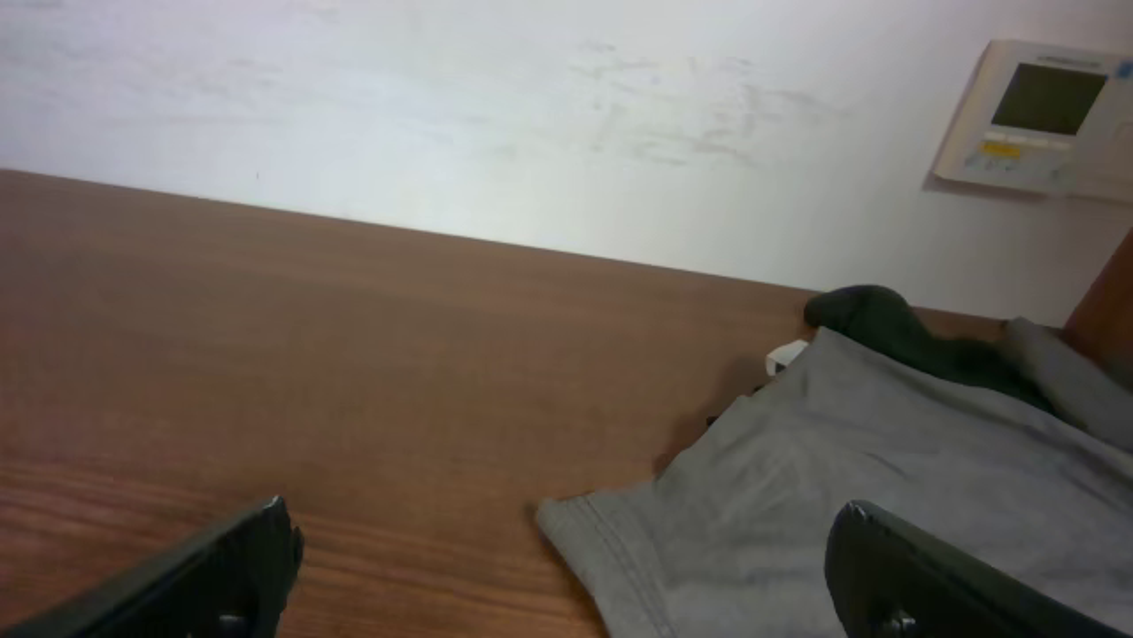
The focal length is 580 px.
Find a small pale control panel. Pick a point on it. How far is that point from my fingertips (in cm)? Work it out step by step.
Where the fingertips would meet: pixel (560, 528), depth ≈ 9.5 cm
Small pale control panel: pixel (1036, 116), depth ≈ 53.1 cm
Forward = object depth - fingertip depth = 53.1 - 9.5 = 43.6 cm
Right of the fingertips ≈ 44.4 cm
Down from the fingertips ≈ -22.2 cm
Straight-line distance = sqrt(forward^2 + right^2 + down^2) = sqrt(43.6^2 + 44.4^2 + (-22.2)^2) = 66.1 cm
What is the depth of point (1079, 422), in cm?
36.3
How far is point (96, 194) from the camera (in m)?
0.60
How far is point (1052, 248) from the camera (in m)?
0.61
